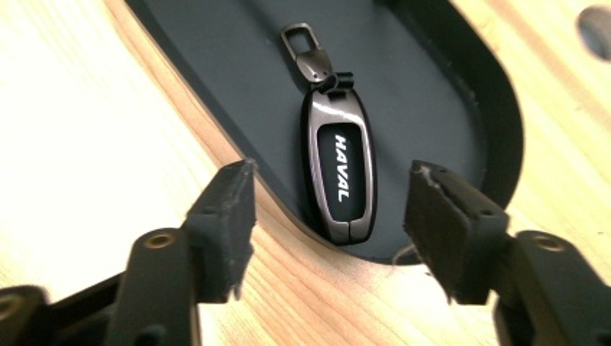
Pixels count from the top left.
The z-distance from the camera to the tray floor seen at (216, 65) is 7.5 inches.
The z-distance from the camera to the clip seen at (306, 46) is 7.9 inches.
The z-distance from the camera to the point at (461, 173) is 7.9 inches.
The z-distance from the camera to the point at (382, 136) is 7.8 inches.
